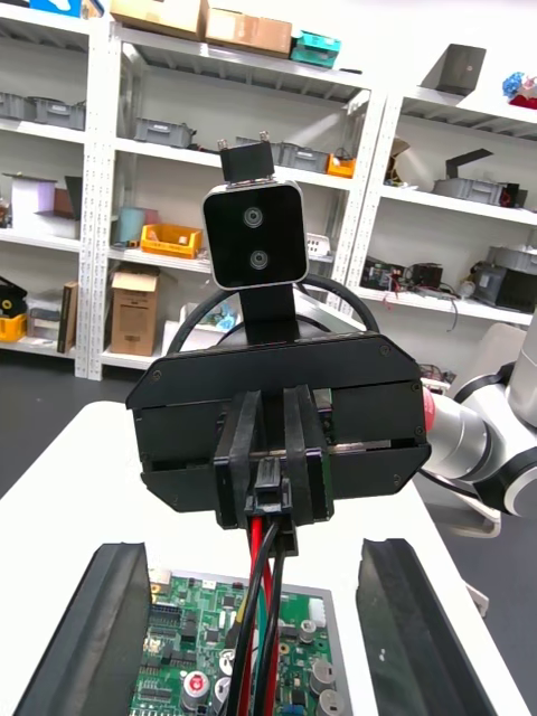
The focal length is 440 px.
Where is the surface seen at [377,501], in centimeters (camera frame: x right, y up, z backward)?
(21.5, -27.8, -83.4)

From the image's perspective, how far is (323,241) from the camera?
2434mm

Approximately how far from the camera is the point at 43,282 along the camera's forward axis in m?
2.695

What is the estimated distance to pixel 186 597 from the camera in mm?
392

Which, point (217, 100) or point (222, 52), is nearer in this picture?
point (222, 52)

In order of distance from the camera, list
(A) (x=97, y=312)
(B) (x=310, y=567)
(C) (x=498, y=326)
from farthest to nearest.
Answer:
1. (A) (x=97, y=312)
2. (C) (x=498, y=326)
3. (B) (x=310, y=567)

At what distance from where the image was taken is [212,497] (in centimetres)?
18.8

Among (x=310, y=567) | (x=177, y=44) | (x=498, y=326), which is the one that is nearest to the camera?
(x=310, y=567)

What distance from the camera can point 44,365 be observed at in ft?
8.581

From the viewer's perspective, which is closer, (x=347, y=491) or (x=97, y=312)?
(x=347, y=491)

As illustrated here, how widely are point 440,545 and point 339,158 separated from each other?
2068mm

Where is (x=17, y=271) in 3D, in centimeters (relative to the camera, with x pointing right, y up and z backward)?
(-151.6, 52.2, -267.1)

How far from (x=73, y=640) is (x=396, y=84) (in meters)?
2.560

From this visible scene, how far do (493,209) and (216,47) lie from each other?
171.2cm

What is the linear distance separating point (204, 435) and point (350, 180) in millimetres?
2341

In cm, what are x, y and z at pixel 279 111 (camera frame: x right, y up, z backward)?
(8.3, 142.8, -253.6)

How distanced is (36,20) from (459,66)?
1.962 m

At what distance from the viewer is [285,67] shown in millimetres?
2080

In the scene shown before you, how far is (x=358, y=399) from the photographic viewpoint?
0.176 meters

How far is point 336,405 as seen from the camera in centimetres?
17.7

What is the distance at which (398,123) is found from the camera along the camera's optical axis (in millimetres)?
2566

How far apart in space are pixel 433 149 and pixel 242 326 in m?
2.880

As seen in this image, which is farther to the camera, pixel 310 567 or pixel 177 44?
pixel 177 44
